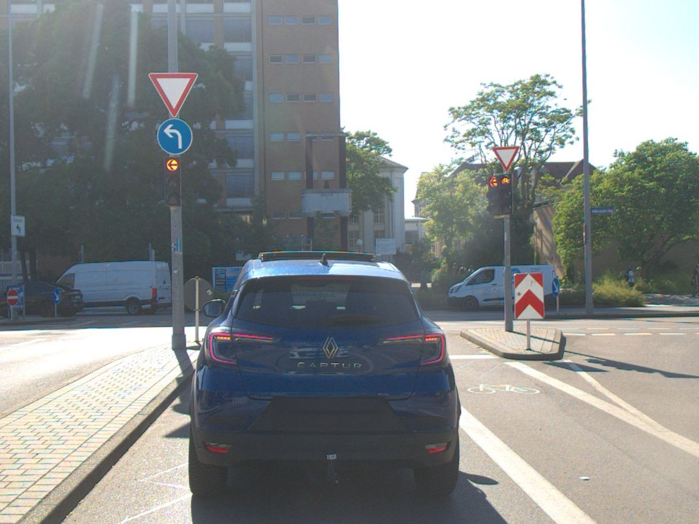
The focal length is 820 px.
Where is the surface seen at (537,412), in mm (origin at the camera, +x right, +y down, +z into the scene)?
(1973, 1506, 8701)

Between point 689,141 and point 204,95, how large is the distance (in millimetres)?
30449

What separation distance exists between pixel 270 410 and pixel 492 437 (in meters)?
3.05

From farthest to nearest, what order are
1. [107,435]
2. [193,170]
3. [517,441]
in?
[193,170]
[517,441]
[107,435]

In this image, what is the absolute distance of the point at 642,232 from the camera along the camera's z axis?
1700 inches

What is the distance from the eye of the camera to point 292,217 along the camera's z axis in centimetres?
7982

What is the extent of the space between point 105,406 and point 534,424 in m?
4.24

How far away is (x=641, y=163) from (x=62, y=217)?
33777mm

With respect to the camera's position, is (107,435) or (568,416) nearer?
(107,435)

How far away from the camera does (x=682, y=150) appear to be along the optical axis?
1888 inches

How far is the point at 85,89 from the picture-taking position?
164 feet

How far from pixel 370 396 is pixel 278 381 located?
56 cm

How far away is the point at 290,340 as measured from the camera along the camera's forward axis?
4.96 m

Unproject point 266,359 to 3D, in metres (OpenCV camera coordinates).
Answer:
(-0.51, 0.57, 4.98)

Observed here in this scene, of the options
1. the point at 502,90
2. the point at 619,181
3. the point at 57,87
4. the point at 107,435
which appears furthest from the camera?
the point at 502,90

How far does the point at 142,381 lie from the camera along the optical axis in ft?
32.4

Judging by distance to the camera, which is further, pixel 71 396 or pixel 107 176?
pixel 107 176

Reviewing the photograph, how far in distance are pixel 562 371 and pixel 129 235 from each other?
41.9 meters

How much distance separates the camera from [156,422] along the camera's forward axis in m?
7.82

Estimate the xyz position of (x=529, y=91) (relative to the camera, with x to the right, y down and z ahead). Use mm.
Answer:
(14660, -13210, 67427)

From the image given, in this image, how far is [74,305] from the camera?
3592 cm

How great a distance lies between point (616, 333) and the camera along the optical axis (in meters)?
17.5
